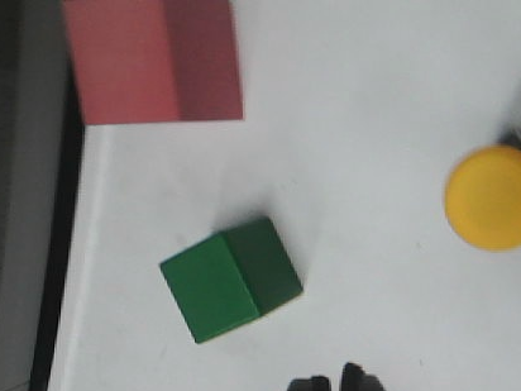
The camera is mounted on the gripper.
Before I do anything, I need to know how wide the green cube is. Use centimeters. No need to be exact.
Answer:
6 centimetres or so.
